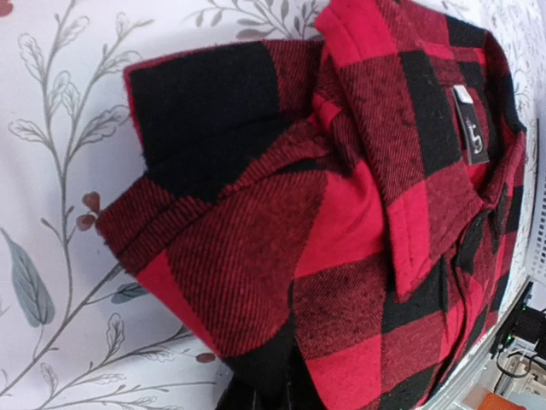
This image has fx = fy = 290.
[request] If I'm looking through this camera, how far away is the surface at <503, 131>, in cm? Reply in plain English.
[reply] The surface at <503, 131> has a depth from the camera of 12.4 cm.
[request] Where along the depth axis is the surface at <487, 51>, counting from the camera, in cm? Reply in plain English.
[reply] The depth at the surface at <487, 51> is 12.3 cm.
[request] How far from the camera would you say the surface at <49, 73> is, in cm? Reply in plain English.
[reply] The surface at <49, 73> appears at a camera distance of 6.2 cm.
